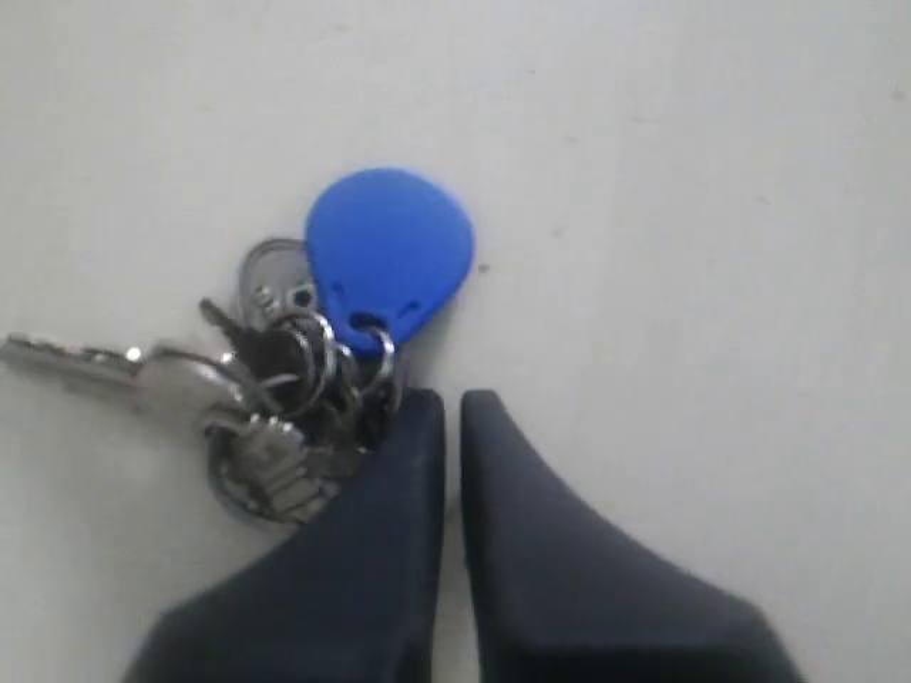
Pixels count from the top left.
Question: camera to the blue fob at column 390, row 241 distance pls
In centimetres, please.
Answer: The depth is 12.8 cm.

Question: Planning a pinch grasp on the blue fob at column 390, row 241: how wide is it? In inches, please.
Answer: It measures about 1.2 in.

